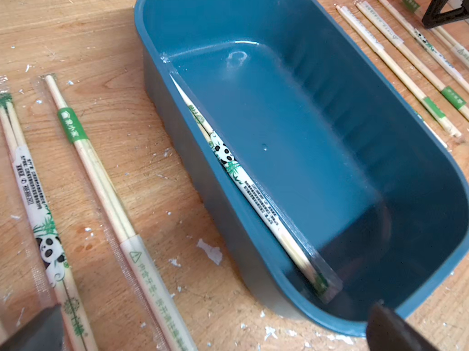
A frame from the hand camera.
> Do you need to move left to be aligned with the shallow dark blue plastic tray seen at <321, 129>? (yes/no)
No.
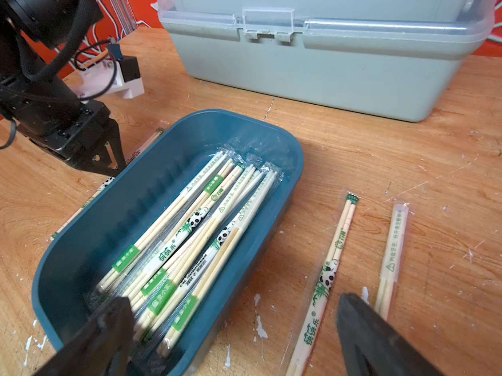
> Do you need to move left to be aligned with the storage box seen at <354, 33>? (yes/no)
No.
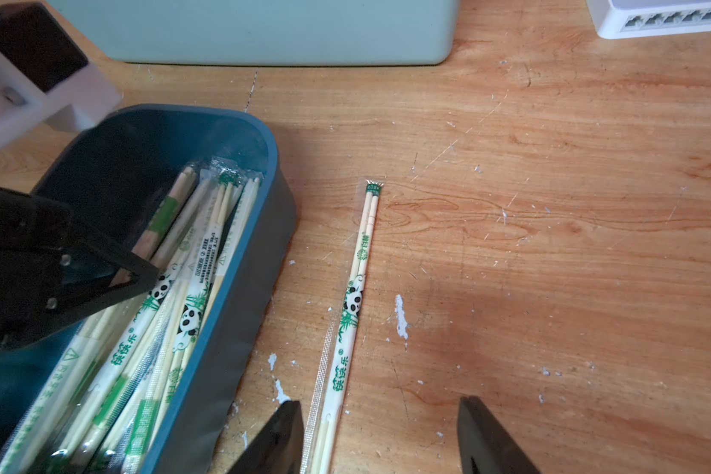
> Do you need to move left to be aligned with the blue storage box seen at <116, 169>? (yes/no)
Yes.
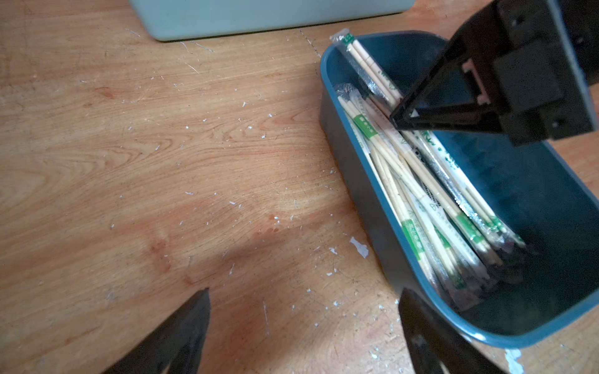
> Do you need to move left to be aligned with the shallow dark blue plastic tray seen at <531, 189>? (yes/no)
No.
